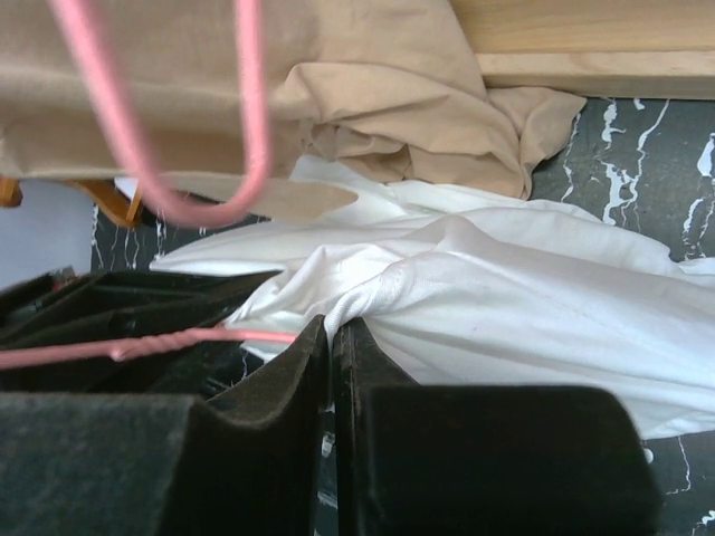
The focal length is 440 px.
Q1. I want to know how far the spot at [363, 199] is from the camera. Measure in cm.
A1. 42.0 centimetres

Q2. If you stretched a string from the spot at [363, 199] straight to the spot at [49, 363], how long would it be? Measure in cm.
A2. 32.9 centimetres

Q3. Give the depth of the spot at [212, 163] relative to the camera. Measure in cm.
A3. 28.4 centimetres

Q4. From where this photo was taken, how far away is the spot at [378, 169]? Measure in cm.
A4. 41.8 centimetres

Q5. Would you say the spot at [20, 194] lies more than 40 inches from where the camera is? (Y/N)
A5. N

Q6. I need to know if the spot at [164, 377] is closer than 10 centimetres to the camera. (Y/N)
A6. N

